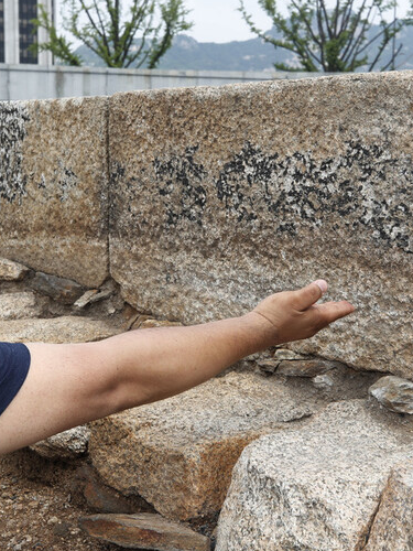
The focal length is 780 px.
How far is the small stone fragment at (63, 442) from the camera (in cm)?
213.1
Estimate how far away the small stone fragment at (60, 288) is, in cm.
296.3
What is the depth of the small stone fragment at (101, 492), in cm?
206.2
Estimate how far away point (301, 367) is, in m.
2.117
